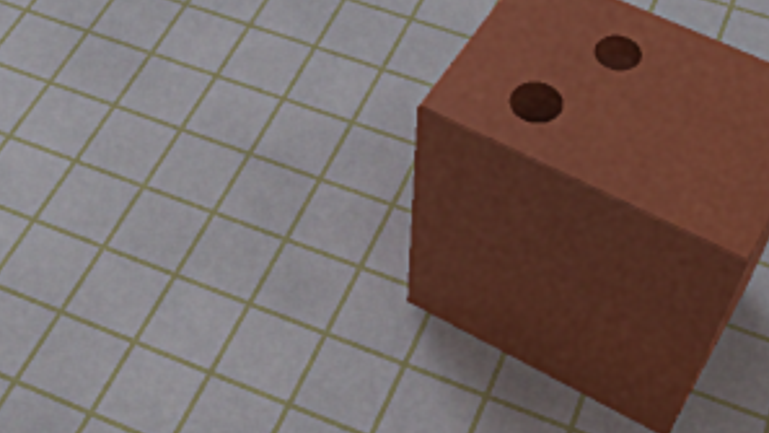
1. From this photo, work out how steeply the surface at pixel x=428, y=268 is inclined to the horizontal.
90 deg
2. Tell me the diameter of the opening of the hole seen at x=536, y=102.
0.4 inches
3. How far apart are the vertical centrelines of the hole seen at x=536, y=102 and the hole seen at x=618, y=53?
0.8 inches
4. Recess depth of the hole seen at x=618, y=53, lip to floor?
0.2 inches
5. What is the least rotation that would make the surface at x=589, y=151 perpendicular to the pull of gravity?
0 deg
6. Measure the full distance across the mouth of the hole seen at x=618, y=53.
0.4 inches
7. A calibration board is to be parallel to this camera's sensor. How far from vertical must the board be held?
56 deg
